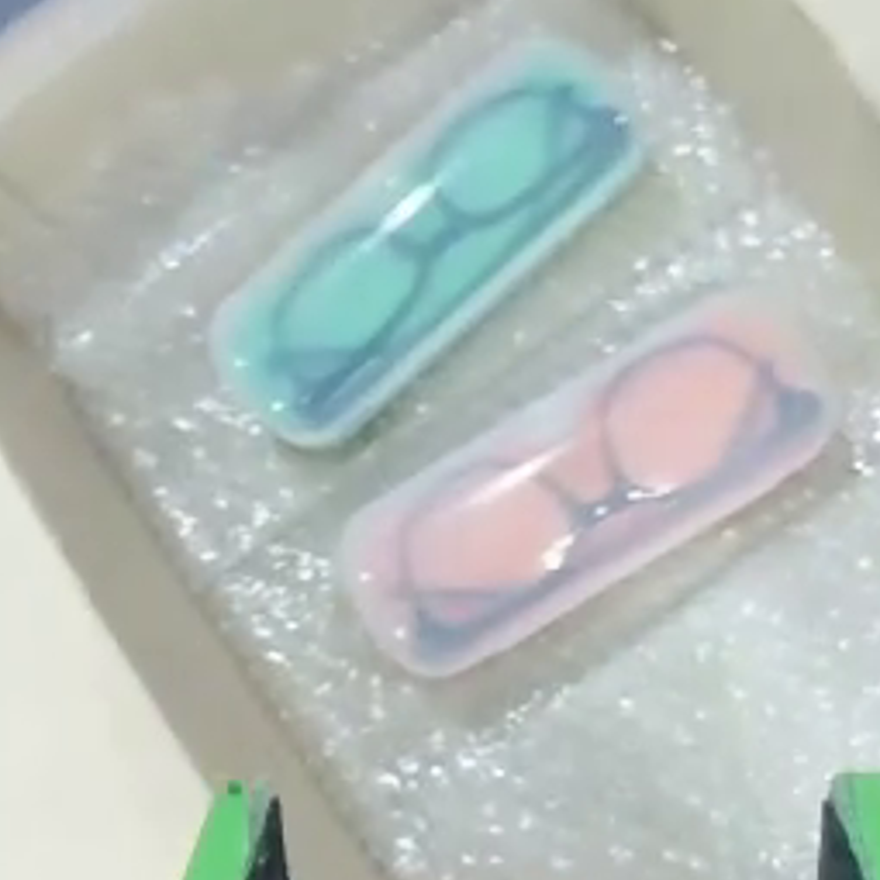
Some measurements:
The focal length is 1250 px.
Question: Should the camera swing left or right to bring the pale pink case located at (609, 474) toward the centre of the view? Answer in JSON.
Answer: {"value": "right"}

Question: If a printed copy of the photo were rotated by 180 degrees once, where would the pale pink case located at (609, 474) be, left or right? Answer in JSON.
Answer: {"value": "left"}

